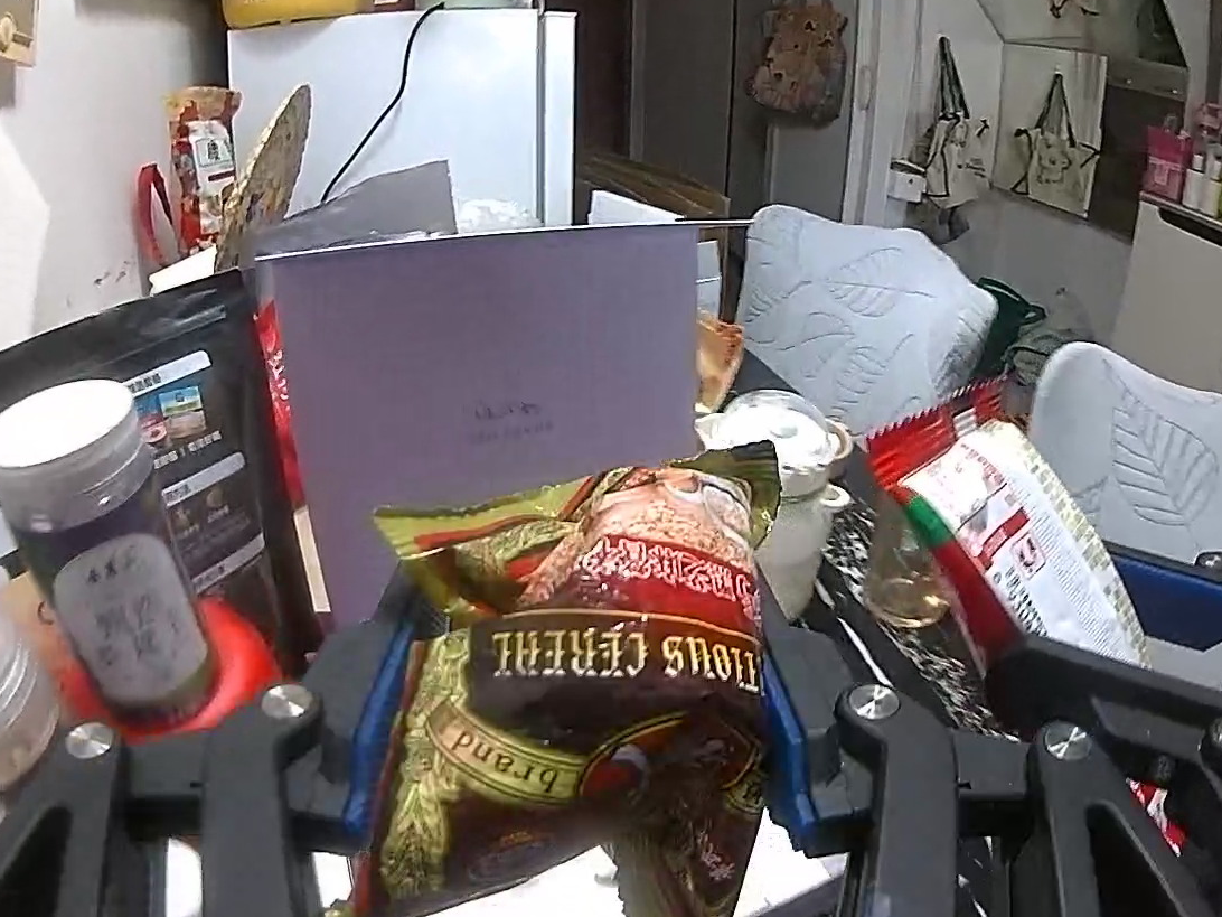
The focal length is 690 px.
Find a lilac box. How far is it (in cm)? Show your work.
Pixel: (481, 396)
Opposite edges: (295, 443), (695, 351)
Apparent size = √((695 - 295)² + (443 - 351)²) = 410 px
Physical size ≈ 21.9 cm
Distance = focal length · physical size / apparent size = 690 · 21.9 / 410 = 36.9 cm
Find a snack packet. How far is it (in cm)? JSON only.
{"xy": [1013, 531], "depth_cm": 10.4}
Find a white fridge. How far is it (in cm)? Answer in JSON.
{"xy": [464, 117], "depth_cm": 92.5}
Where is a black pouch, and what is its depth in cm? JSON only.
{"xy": [217, 364], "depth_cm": 30.7}
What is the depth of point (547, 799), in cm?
7.0
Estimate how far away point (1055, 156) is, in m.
1.925
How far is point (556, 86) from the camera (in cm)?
94.3
